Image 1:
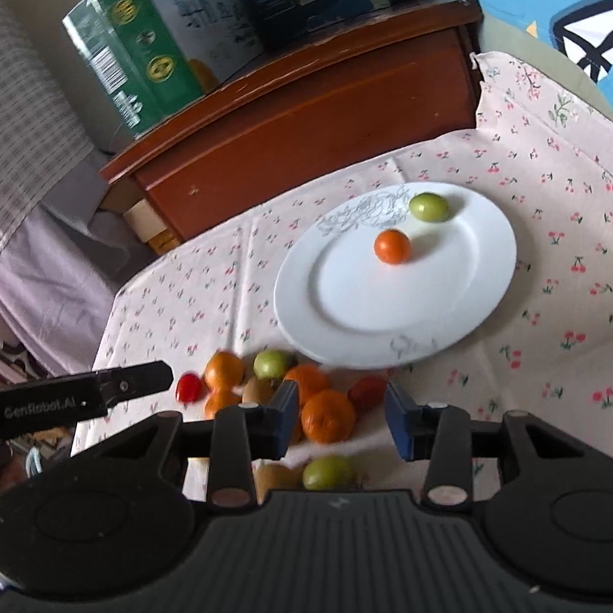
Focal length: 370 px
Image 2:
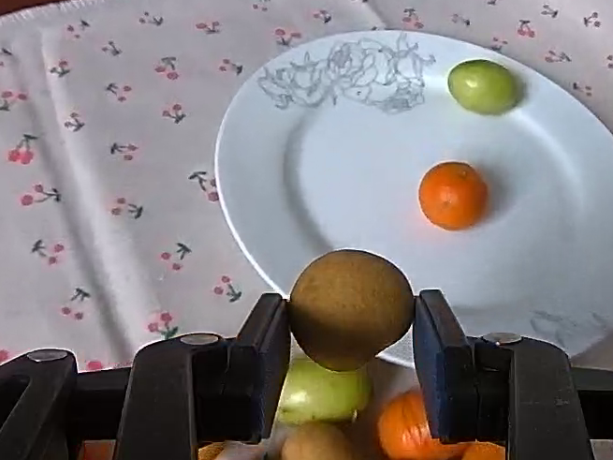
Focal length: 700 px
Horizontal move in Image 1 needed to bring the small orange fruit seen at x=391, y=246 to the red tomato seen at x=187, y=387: left.
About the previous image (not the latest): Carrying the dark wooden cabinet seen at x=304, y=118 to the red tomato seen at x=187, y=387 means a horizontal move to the left in the frame.
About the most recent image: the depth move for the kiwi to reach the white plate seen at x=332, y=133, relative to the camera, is farther
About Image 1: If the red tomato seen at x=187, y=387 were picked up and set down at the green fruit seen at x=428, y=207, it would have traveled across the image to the right.
